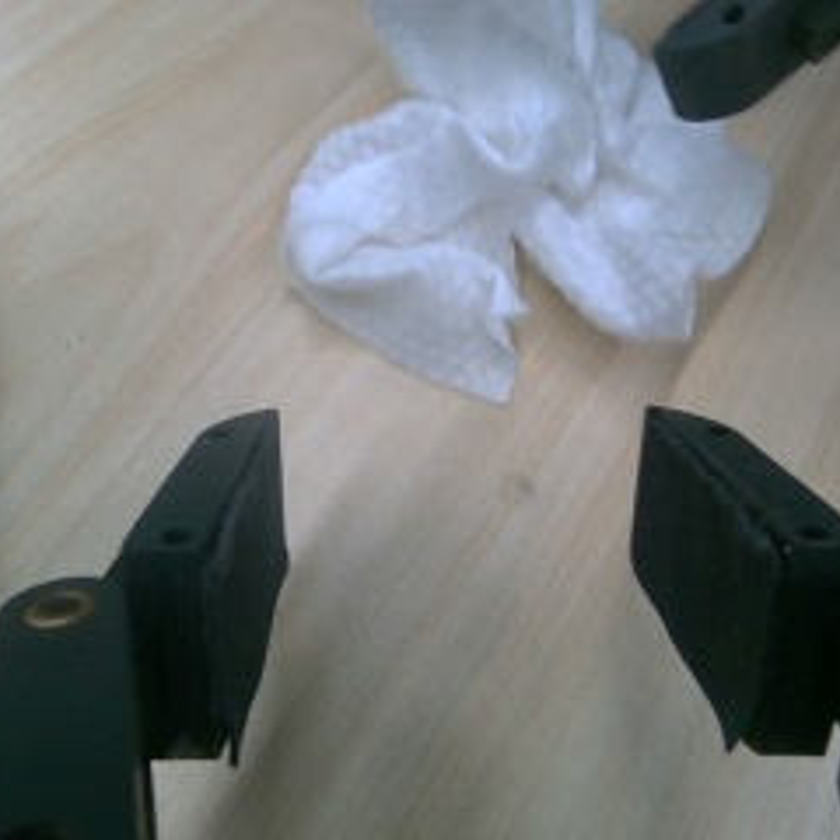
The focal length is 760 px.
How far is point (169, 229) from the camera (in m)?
0.155
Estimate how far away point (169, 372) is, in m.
0.141
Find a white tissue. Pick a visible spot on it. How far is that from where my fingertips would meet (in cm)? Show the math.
Where the fingertips would meet: at (454, 470), depth ~ 11.4 cm
White tissue: at (533, 152), depth ~ 14.8 cm
Forward = object depth - fingertip depth = 14.8 - 11.4 = 3.4 cm
Right of the fingertips ~ 1.9 cm
Down from the fingertips ~ -6.0 cm
Distance = sqrt(forward**2 + right**2 + down**2) = sqrt(3.4**2 + 1.9**2 + (-6.0)**2) = 7.2 cm
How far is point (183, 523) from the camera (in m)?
0.073
